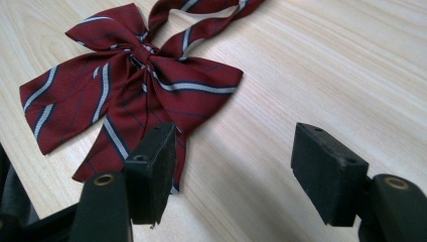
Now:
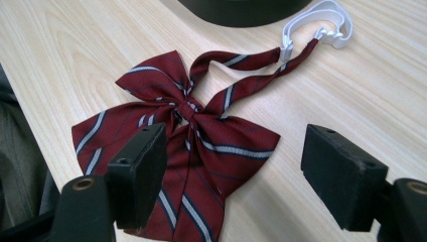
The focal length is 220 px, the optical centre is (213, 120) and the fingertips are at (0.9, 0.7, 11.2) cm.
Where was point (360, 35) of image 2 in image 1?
out of view
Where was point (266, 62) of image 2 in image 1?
[225, 1]
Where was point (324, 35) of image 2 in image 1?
out of view
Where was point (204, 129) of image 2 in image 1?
[161, 69]
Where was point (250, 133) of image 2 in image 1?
[211, 72]
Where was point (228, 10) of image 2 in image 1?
out of view
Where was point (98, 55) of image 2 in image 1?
[51, 17]
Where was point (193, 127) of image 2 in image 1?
[150, 69]
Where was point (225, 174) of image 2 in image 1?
[184, 112]
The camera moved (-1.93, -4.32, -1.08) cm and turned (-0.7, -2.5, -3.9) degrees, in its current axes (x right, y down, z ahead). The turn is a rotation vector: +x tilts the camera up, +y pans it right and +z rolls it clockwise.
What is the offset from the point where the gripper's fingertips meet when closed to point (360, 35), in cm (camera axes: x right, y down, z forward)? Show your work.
In image 1: out of view, so can't triangulate
Depth ≈ 17.9 cm
Right of the camera ≈ 12.1 cm
Down from the camera ≈ -7.0 cm
From the fingertips = (right, down, depth) - fingertips = (12.1, -7.0, 17.9) - (0.9, 0.7, 11.2) = (11.2, -7.7, 6.7) cm
Would closing now pinch that exact spot? no
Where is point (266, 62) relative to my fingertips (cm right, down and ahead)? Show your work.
In image 1: (225, 1)
Lens distortion: small
Corrected for the turn = (225, 1) rotated by (0.7, 2.5, 3.9) degrees = (243, -2)
Parallax in y = -2 - 62 = -64 px
Pixels from centre = -2 - 120 = -122 px
Depth = (focal length · move down - pixels from centre · move ahead) / parallax = (220 · (-4.32) - (-122) · (-1.08)) / (-64) = (-950.4 - 131.76) / (-64) = -1082.16 / (-64) = 16.9 cm
Right of the camera = (x - centre x) · depth / focal length = (266 - 213) · 16.9 / 220 = 4.1 cm
Down from the camera = (y - centre y) · depth / focal length = (62 - 120) · 16.9 / 220 = -4.5 cm
From the fingertips = (right, down, depth) - fingertips = (4.1, -4.5, 16.9) - (0.9, 0.7, 11.2) = (3.2, -5.2, 5.7) cm
Would closing now pinch that exact spot? no
